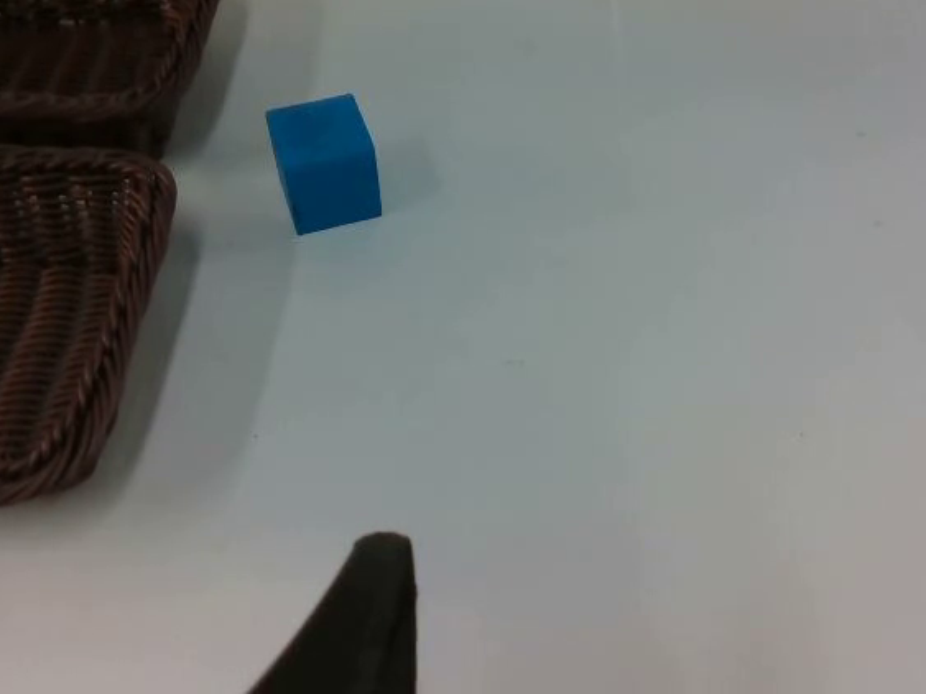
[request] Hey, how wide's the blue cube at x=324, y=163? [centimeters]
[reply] 5.0 centimeters
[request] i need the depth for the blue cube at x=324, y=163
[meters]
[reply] 0.514 meters
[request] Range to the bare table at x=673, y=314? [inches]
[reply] 19.8 inches
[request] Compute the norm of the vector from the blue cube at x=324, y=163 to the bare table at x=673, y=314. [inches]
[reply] 7.6 inches
